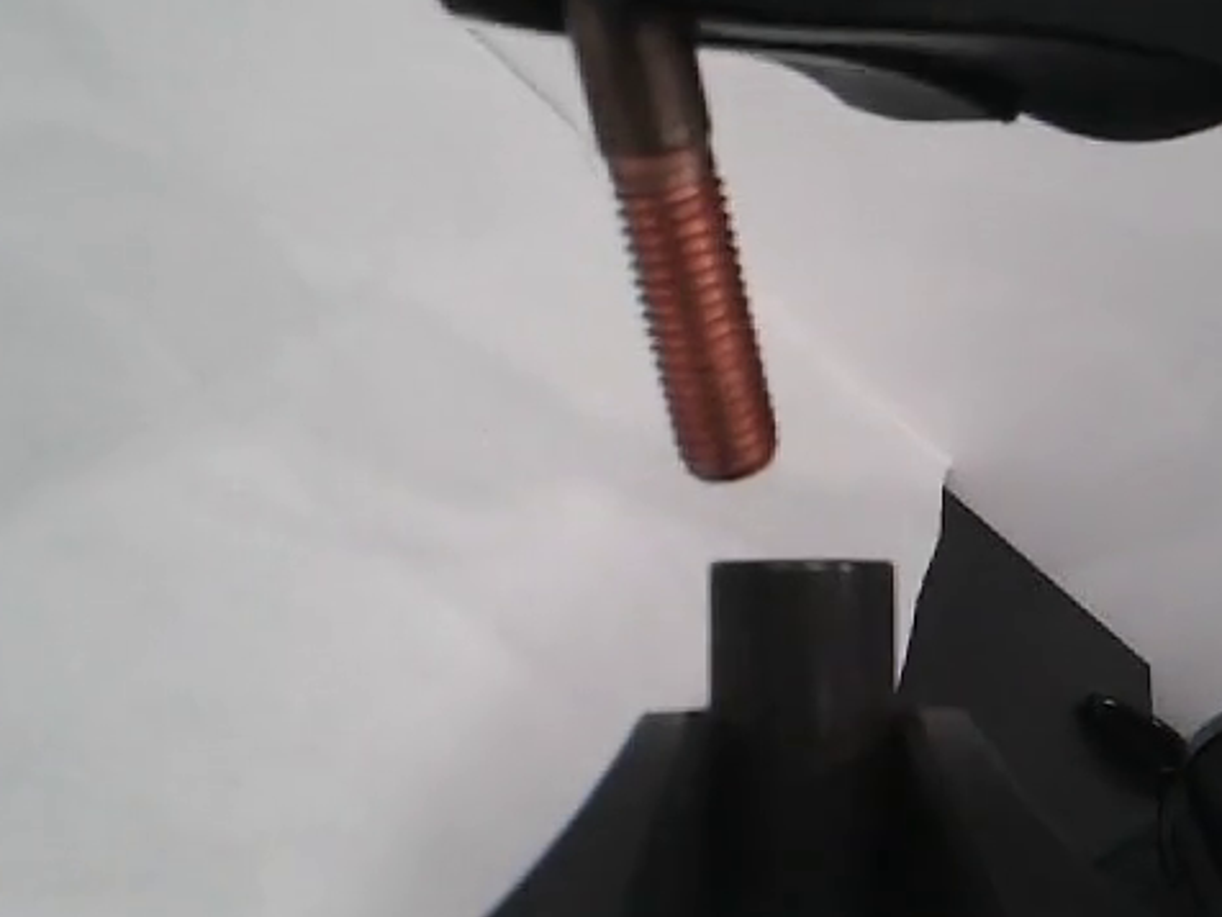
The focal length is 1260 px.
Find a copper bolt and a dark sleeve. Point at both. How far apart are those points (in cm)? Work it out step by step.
Copper bolt: at (694, 291), depth ~ 11.8 cm
Dark sleeve: at (797, 651), depth ~ 11.3 cm
Gap across the image ~ 3.4 cm
Depth gap = 11.8 - 11.3 = 0.5 cm
Total distance = sqrt(gap across the image**2 + depth gap**2) = sqrt(3.4**2 + 0.5**2) = 3.4 cm
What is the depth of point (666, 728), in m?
0.111
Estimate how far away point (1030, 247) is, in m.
0.668
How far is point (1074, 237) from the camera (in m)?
0.657
